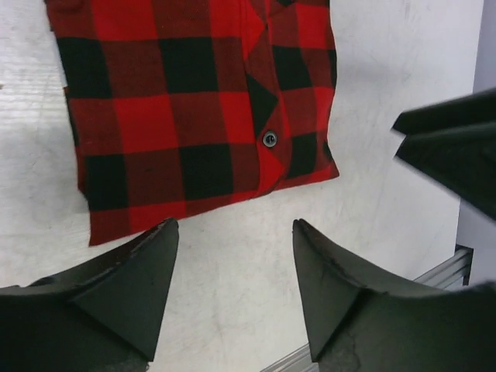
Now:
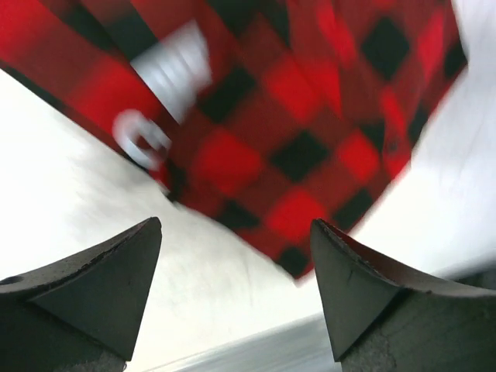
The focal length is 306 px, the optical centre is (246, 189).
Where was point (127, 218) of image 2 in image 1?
hidden
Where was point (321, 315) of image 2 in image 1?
[278, 350]
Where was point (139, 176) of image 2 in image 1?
hidden
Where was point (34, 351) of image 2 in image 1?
on the gripper
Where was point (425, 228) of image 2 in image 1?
hidden
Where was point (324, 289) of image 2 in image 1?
on the gripper
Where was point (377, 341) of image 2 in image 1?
on the gripper
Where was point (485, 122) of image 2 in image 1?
[382, 175]
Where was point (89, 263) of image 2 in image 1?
on the gripper
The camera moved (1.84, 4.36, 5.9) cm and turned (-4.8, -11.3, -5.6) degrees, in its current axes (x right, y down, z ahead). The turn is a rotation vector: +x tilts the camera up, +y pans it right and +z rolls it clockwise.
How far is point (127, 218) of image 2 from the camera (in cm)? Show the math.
Match in image 1: hidden, so can't triangulate
Estimated depth ≈ 23.1 cm
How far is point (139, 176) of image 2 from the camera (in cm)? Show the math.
Match in image 1: hidden, so can't triangulate
Estimated depth ≈ 22.4 cm
